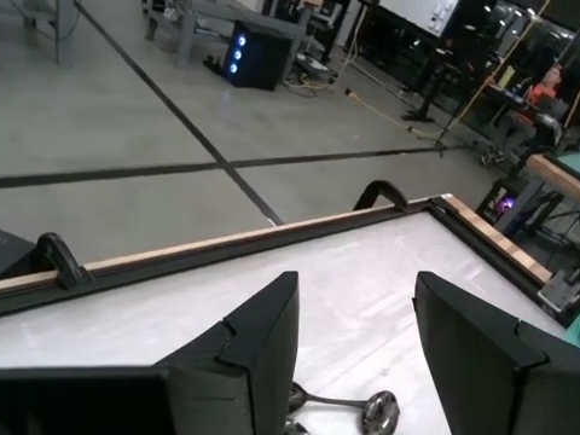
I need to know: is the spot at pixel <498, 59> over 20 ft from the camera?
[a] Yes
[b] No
b
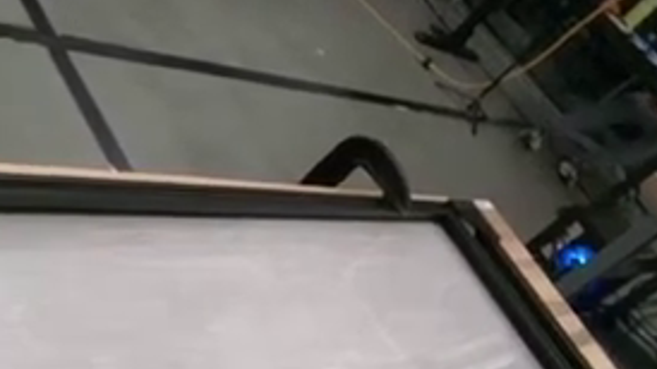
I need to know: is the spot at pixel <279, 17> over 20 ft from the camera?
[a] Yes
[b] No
b
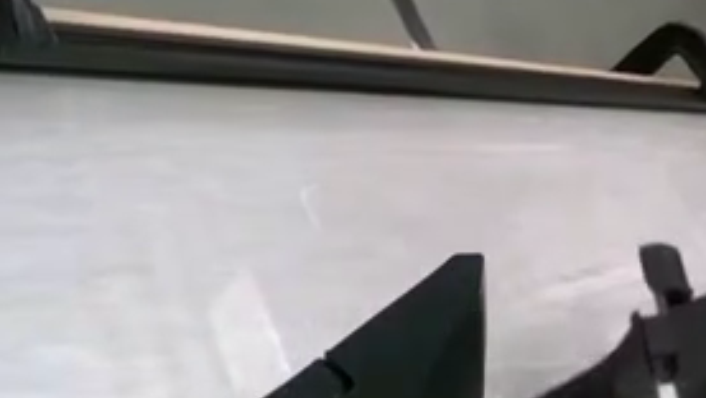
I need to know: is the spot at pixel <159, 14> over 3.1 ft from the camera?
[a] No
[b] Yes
b
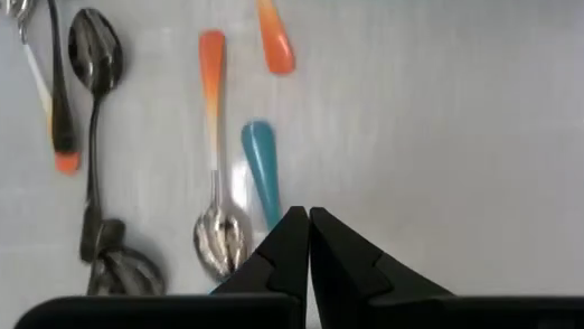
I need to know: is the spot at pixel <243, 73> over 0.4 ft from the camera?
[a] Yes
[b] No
a
